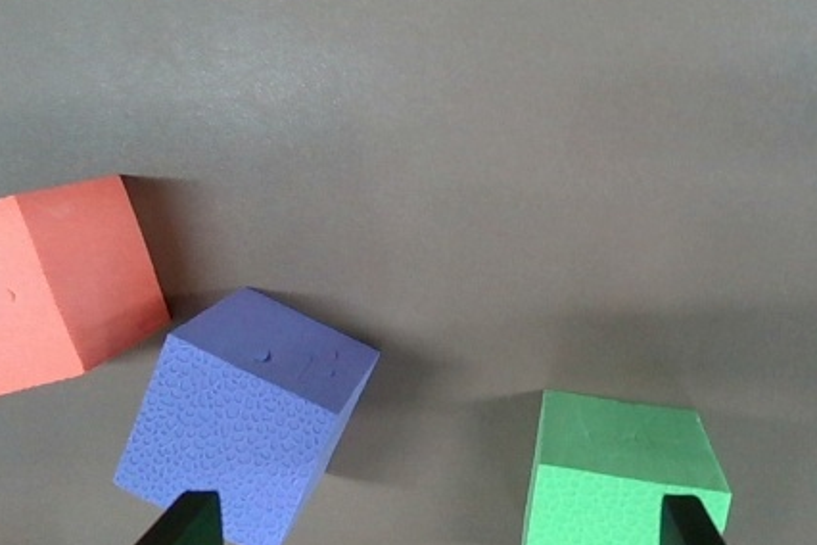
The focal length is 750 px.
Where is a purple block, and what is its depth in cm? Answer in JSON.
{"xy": [254, 392], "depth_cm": 23.7}
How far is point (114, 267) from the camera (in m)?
0.271
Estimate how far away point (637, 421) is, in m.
0.273
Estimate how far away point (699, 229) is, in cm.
27.2
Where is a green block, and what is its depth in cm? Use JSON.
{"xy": [610, 457], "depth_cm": 24.3}
